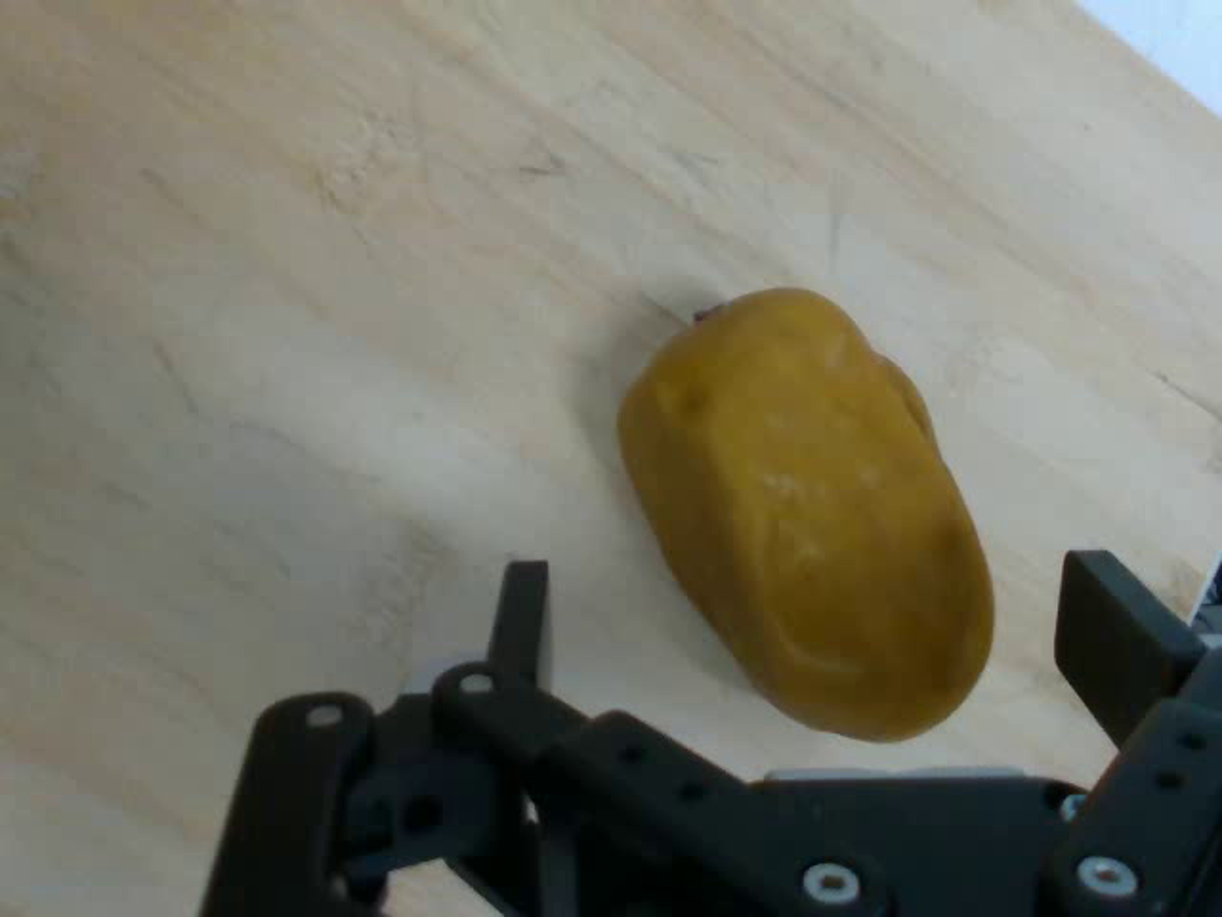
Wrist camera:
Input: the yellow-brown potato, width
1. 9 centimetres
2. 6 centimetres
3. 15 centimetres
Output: 2.
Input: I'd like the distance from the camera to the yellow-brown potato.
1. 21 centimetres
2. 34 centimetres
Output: 1.
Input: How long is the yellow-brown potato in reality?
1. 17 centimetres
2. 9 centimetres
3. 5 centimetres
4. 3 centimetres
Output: 2.
